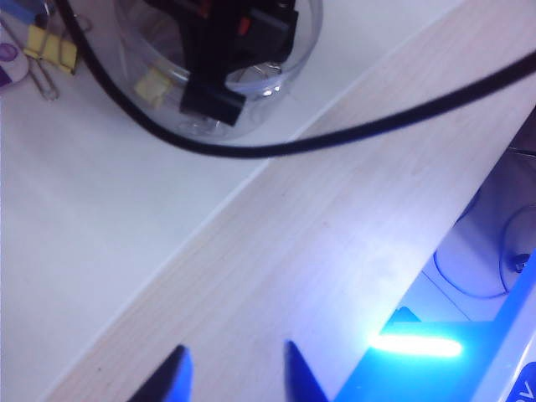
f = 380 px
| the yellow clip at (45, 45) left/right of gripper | left |
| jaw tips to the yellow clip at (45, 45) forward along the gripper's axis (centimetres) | 15.2 |
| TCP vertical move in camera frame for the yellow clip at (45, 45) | up |
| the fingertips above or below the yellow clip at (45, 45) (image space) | below |
